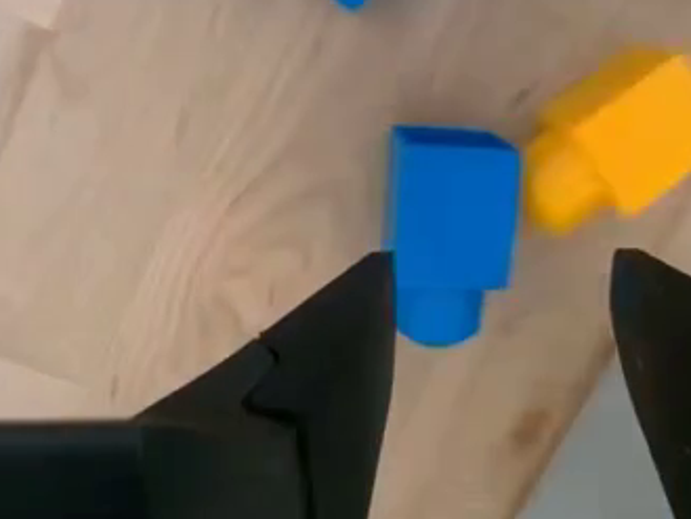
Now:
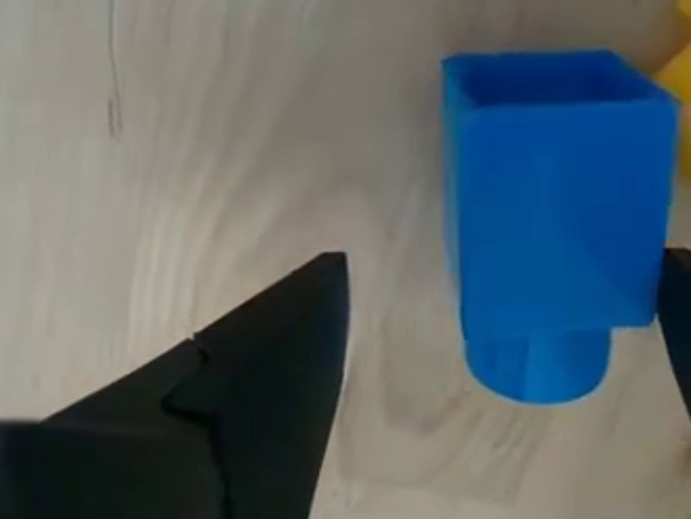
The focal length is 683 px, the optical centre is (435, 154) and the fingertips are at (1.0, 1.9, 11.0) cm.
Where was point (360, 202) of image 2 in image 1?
[324, 207]
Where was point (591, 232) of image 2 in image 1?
[470, 221]
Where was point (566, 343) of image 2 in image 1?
[452, 296]
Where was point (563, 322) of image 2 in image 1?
[454, 281]
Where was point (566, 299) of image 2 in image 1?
[458, 266]
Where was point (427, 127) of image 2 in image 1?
[376, 165]
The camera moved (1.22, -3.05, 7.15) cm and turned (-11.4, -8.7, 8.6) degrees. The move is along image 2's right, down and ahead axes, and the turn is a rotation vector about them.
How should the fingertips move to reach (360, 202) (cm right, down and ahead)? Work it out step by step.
Match in image 1: (324, 207)
Lens distortion: small
Corrected for the turn = (324, 207) rotated by (11.4, 8.7, -8.6) degrees = (427, 79)
Disparity in y = 79 - 202 = -123 px
Pixels from centre = 79 - 154 = -75 px
Depth = (focal length · move down - pixels from centre · move ahead) / disparity = (683 · (-3.05) - (-75) · 7.15) / (-123) = (-2083.15 - (-536.25)) / (-123) = -1546.9 / (-123) = 12.6 cm
Right of the camera = (x - centre x) · depth / focal length = (360 - 435) · 12.6 / 683 = -1.4 cm
Down from the camera = (y - centre y) · depth / focal length = (202 - 154) · 12.6 / 683 = 0.9 cm
Offset = (right, down, depth) - fingertips = (-1.4, 0.9, 12.6) - (1.0, 1.9, 11.0) = (-2.4, -1.0, 1.6) cm
Would closing now pinch that exact spot? no
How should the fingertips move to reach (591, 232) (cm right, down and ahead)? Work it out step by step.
Match in image 1: (470, 221)
Lens distortion: small
Corrected for the turn = (470, 221) rotated by (11.4, 8.7, -8.6) degrees = (575, 71)
Disparity in y = 71 - 232 = -161 px
Pixels from centre = 71 - 154 = -83 px
Depth = (focal length · move down - pixels from centre · move ahead) / disparity = (683 · (-3.05) - (-83) · 7.15) / (-161) = (-2083.15 - (-593.45)) / (-161) = -1489.7 / (-161) = 9.3 cm
Right of the camera = (x - centre x) · depth / focal length = (591 - 435) · 9.3 / 683 = 2.1 cm
Down from the camera = (y - centre y) · depth / focal length = (232 - 154) · 9.3 / 683 = 1.1 cm
Offset = (right, down, depth) - fingertips = (2.1, 1.1, 9.3) - (1.0, 1.9, 11.0) = (1.1, -0.8, -1.7) cm
Would closing now pinch that exact spot? maybe
